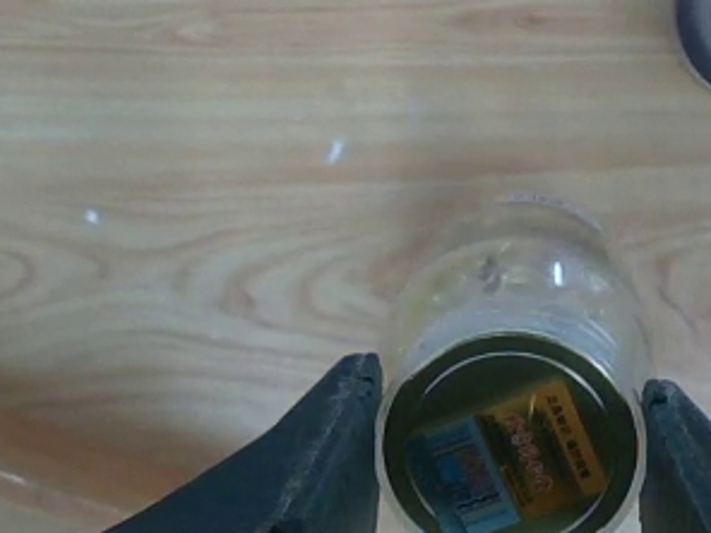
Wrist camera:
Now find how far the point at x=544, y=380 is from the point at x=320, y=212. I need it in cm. 13 centimeters
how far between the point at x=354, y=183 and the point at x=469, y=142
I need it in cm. 3 centimeters
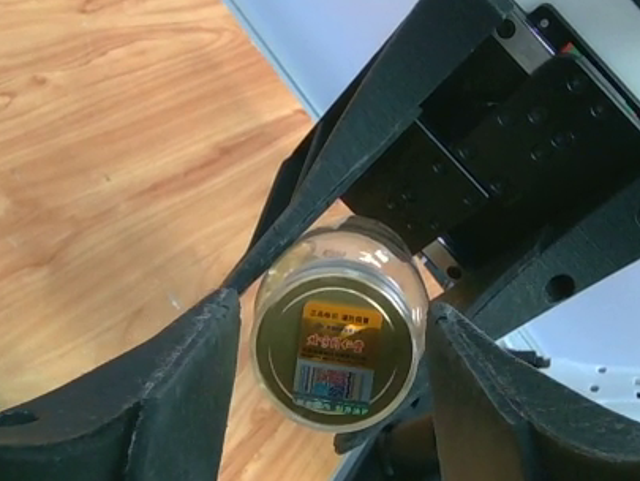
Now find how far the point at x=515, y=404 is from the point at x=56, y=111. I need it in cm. 45 centimeters
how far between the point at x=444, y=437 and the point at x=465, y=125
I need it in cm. 11 centimeters
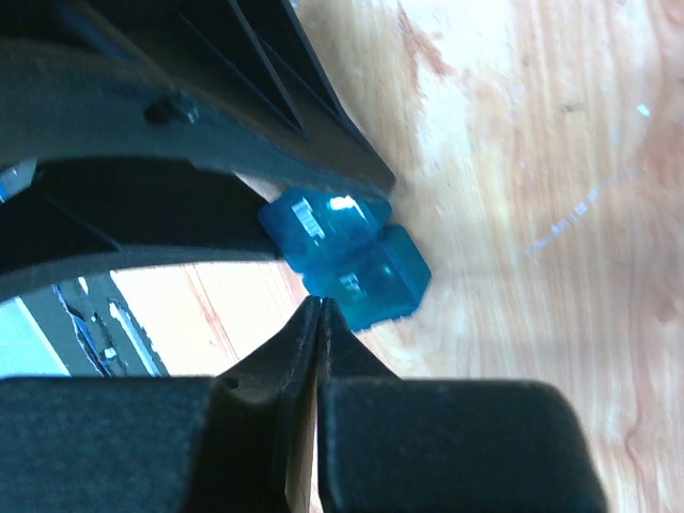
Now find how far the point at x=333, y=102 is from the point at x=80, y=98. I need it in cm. 8 centimeters
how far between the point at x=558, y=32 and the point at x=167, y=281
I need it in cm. 21 centimeters
